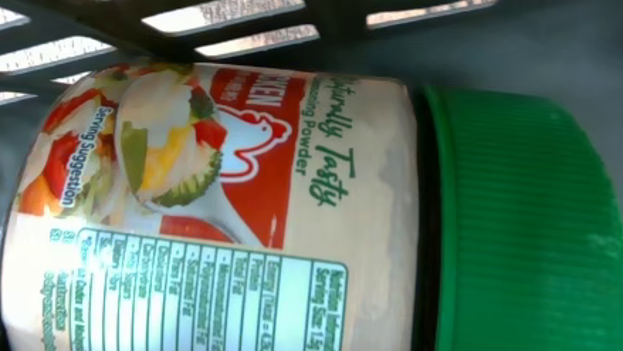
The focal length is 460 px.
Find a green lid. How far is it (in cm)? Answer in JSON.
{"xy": [534, 311], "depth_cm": 6.0}
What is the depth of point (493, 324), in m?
0.060
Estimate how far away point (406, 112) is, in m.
0.075
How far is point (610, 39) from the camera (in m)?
0.110
